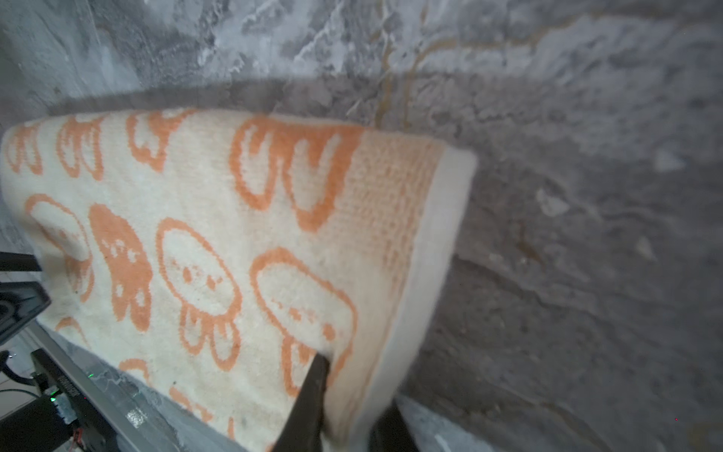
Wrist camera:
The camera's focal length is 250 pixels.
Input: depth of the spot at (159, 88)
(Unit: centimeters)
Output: 11.2 centimeters.
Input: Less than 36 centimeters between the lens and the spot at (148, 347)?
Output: Yes.
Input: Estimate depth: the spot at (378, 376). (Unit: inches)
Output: 2.8 inches.
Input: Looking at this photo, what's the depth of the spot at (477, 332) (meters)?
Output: 0.075 meters.
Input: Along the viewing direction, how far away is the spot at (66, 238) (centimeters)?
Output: 15.6 centimeters.
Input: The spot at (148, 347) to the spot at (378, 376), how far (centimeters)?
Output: 14.6 centimeters.
